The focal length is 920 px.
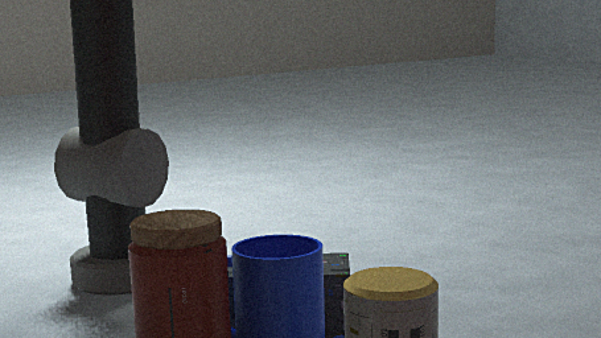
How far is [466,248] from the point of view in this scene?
1144 millimetres

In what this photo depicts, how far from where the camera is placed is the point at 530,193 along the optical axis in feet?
4.703

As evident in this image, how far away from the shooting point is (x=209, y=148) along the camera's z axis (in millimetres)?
1948

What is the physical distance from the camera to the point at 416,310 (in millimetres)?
615

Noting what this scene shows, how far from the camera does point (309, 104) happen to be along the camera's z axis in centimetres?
261.7

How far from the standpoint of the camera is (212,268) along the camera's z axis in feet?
2.254
